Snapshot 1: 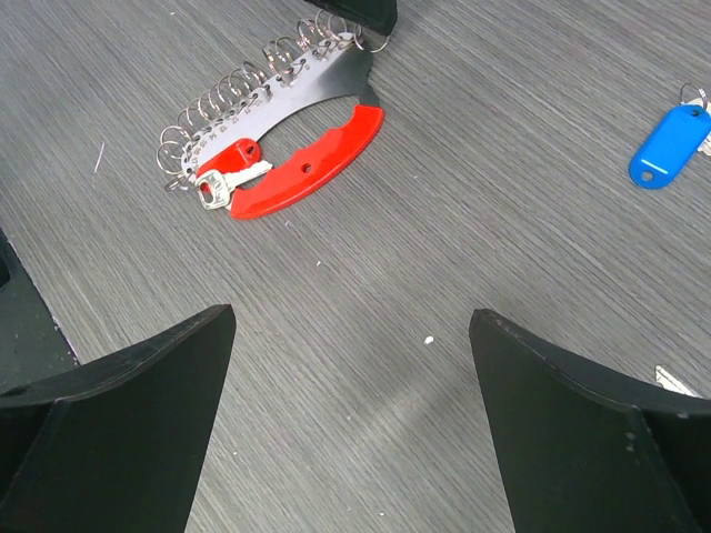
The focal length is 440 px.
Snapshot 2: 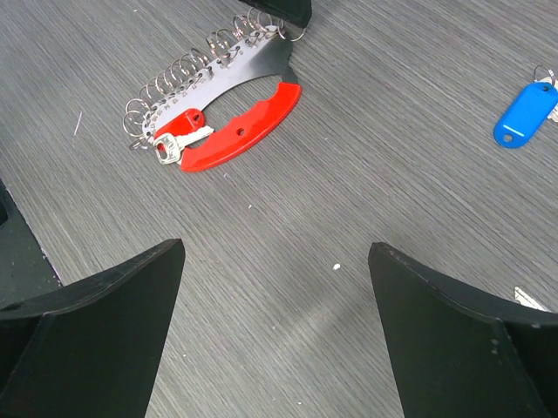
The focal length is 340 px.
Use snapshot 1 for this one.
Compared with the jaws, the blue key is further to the right in the image.
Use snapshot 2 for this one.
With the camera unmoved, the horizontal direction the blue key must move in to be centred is left.
